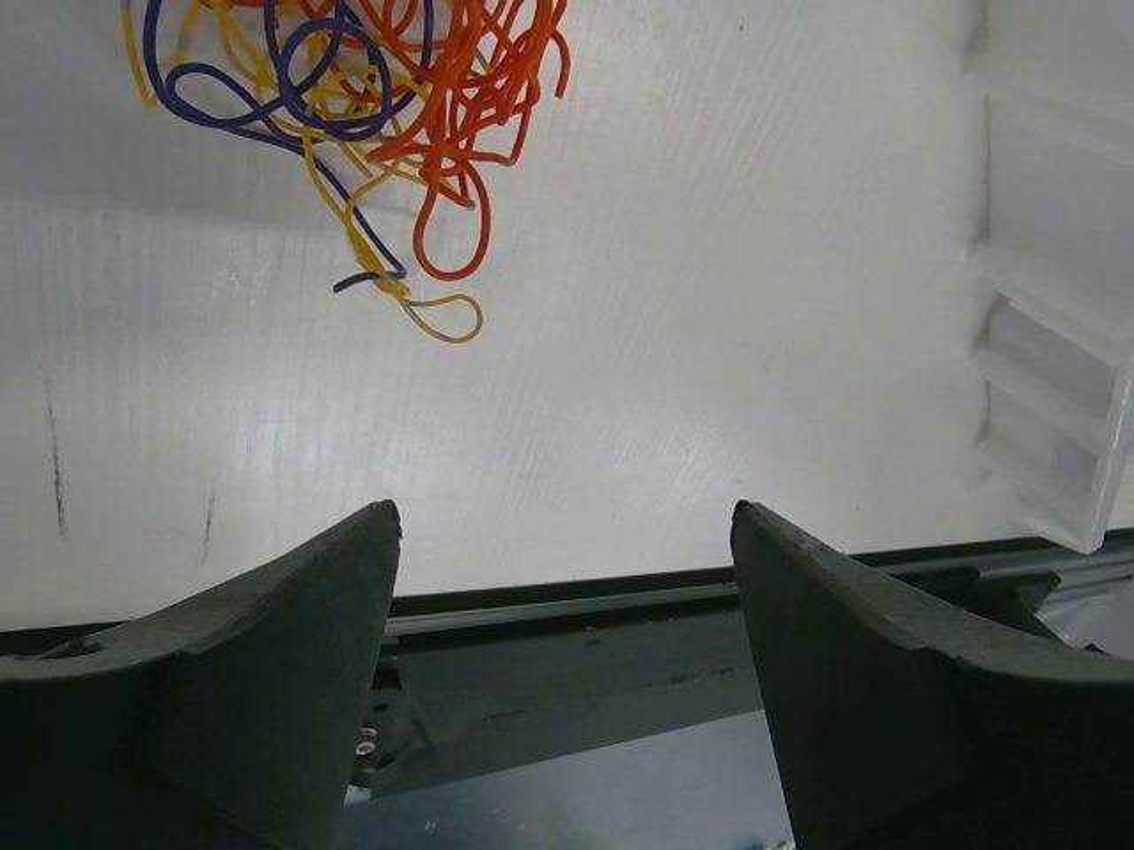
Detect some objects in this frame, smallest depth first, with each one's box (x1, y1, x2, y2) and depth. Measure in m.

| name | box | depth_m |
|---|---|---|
| orange cord | [315, 0, 571, 282] | 0.142 |
| yellow cord | [120, 0, 484, 344] | 0.160 |
| purple cord | [144, 0, 434, 280] | 0.161 |

